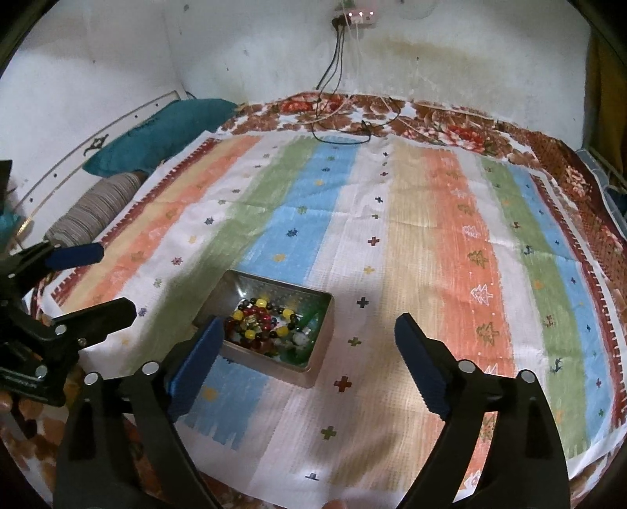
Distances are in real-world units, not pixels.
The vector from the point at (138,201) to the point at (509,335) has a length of 926 millimetres.
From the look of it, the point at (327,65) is 772 millimetres from the camera.
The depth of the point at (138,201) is 587 millimetres.
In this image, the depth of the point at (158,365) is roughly 69 millimetres.
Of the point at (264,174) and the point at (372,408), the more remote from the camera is the point at (264,174).
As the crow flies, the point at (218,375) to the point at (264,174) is 477 millimetres.
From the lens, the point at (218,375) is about 252 millimetres away.
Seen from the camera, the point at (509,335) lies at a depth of 242 millimetres.
